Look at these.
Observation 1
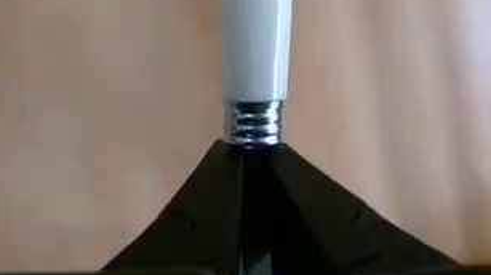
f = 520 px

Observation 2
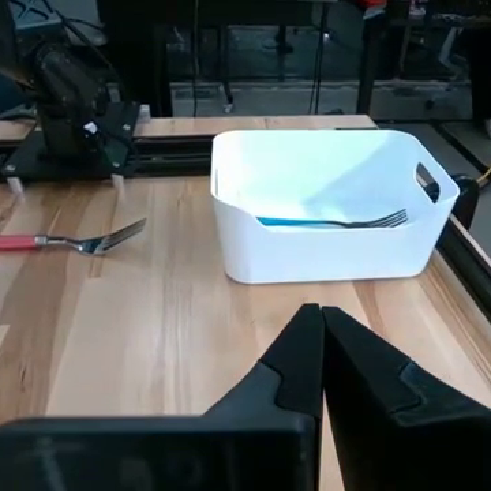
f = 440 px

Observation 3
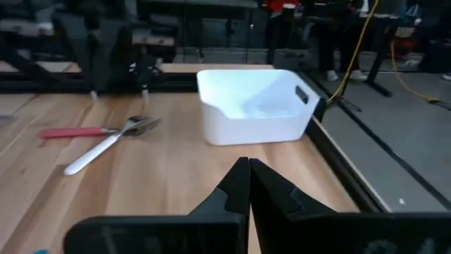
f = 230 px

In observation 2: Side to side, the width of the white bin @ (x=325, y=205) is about 18.4 cm.
